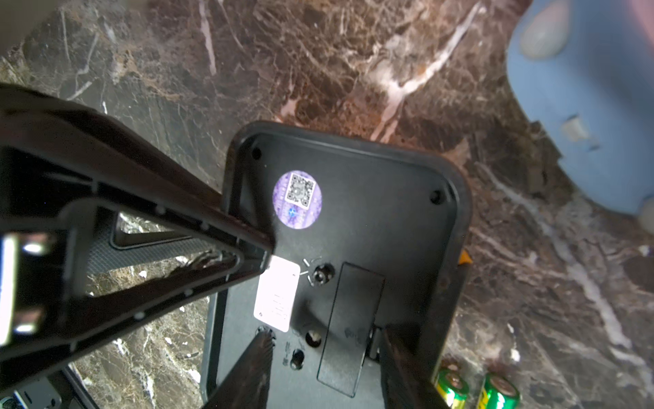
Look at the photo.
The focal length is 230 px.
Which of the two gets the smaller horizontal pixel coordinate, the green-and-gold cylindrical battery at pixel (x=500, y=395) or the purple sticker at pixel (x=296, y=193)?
the purple sticker

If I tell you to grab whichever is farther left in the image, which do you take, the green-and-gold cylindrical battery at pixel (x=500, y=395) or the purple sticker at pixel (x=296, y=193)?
the purple sticker

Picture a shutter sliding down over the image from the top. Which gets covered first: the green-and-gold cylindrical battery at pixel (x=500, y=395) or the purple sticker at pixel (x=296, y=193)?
the purple sticker

